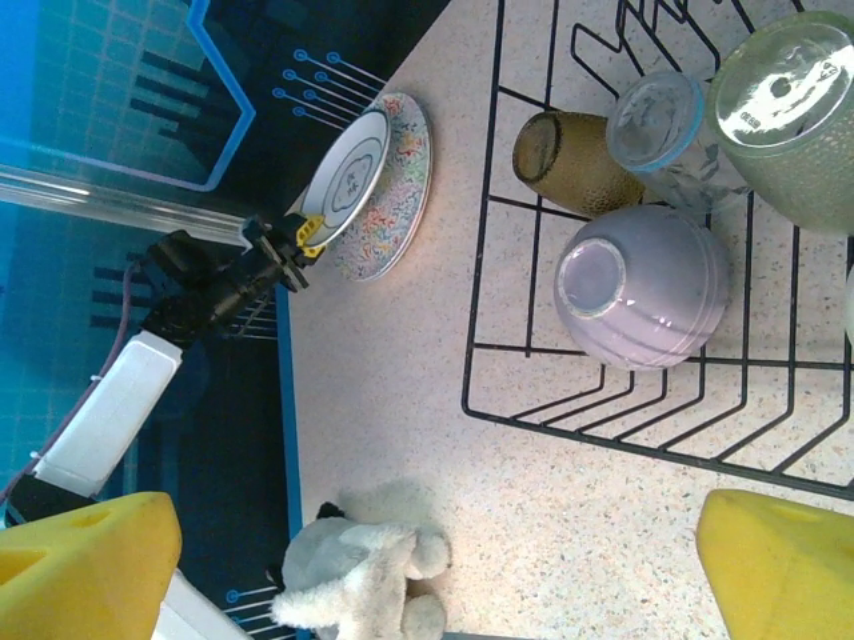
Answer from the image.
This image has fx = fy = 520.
Operator: I'm trying to figure out which is farther from the gripper's fingertips, the upturned lilac bowl near 641,287 or the brown cup near 567,163. Which is it? Answer in JSON.
Robot: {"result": "brown cup"}
Operator: Is the translucent cup near 661,120 at a distance of at most 0.4 m from the gripper's fingertips, in a straight line? Answer in JSON.
Robot: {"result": true}
